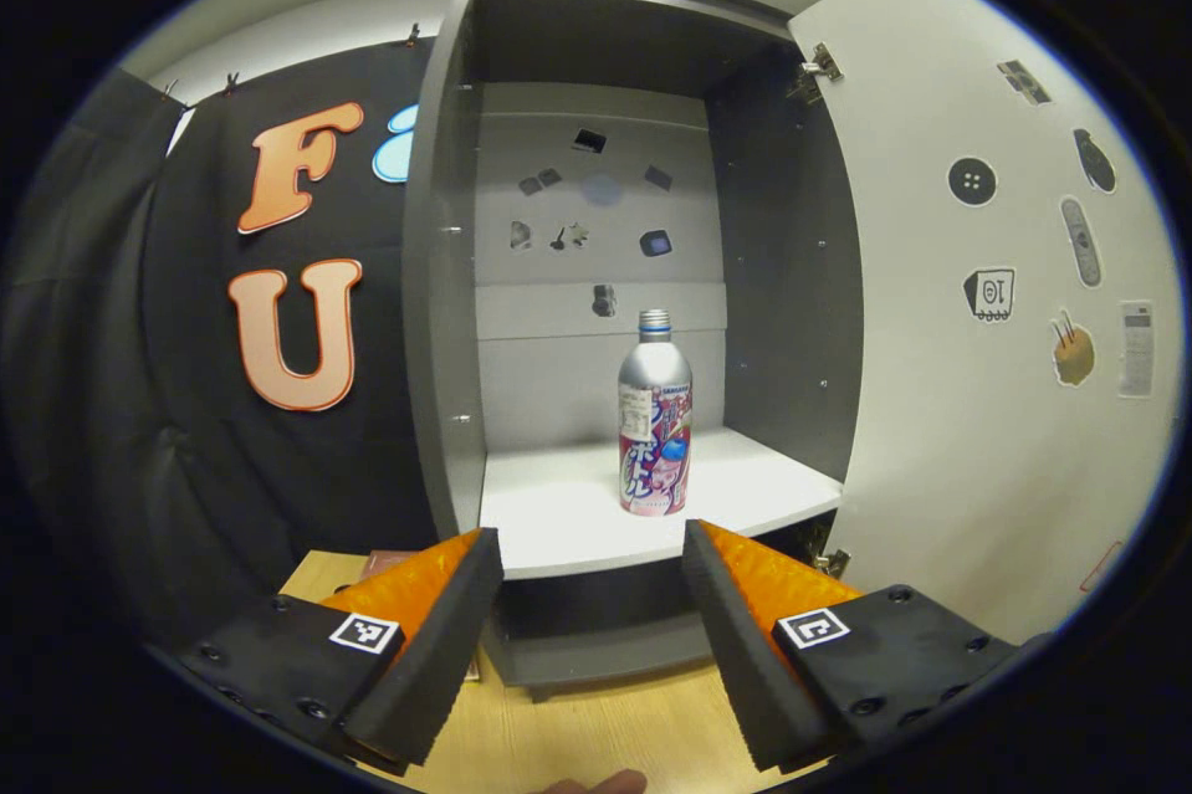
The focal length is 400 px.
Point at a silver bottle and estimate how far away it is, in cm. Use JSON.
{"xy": [658, 375], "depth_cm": 32.0}
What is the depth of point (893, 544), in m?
0.248
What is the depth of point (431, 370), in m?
0.213
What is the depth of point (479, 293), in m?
0.504
